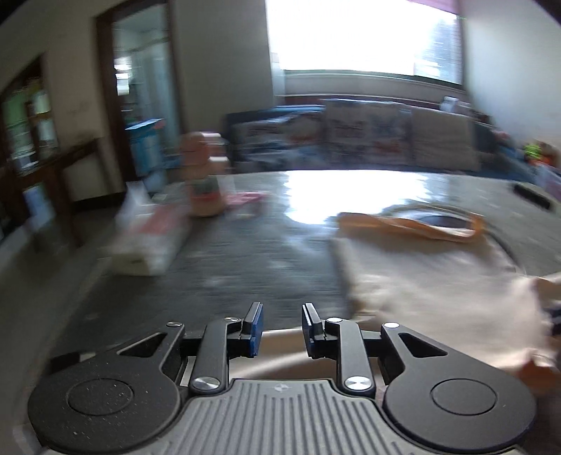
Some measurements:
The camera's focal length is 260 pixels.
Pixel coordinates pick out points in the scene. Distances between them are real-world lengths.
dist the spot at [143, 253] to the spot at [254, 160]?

139 cm

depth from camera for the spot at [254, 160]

158 cm

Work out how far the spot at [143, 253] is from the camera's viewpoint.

31 cm

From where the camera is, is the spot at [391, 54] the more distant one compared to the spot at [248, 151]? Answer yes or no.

Yes

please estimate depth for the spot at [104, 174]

211 cm

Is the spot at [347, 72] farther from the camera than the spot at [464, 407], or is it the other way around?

The spot at [347, 72]

